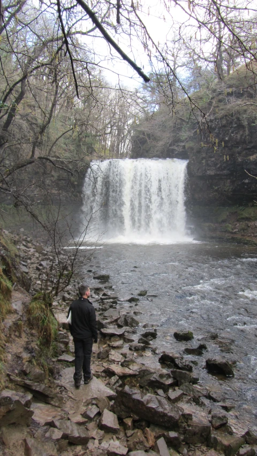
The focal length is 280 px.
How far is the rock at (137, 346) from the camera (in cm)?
516.8
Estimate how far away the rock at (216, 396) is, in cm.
394.1
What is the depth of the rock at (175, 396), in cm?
375.0
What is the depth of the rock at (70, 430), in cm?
273.8
